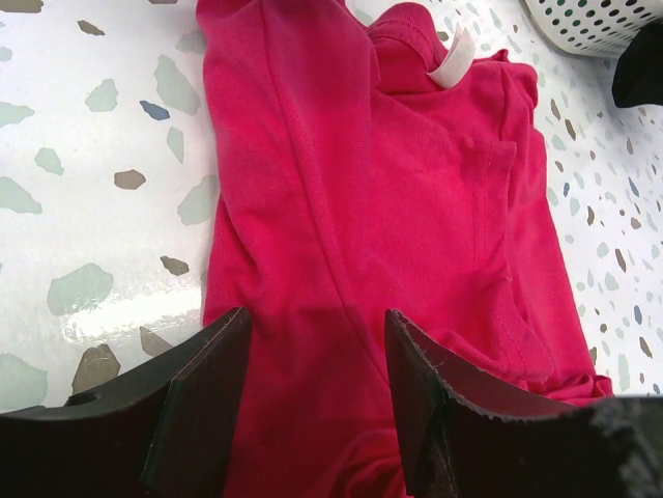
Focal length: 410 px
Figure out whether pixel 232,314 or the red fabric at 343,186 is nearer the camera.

pixel 232,314

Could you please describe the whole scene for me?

A crumpled red garment with a white label lies on a pale surface patterned with speckles like terrazzo. Two black gripper fingers reach in from the bottom edge. Part of a white object with small holes and a dark shape can be seen at the top right.

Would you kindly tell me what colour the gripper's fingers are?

The gripper's fingers are black.

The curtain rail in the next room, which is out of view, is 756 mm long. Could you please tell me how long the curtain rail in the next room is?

756 mm

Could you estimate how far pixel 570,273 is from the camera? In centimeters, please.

28.6 centimetres

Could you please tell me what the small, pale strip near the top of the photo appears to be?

A clothing label

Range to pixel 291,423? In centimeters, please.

14.5 centimetres

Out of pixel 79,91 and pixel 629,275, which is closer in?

pixel 79,91

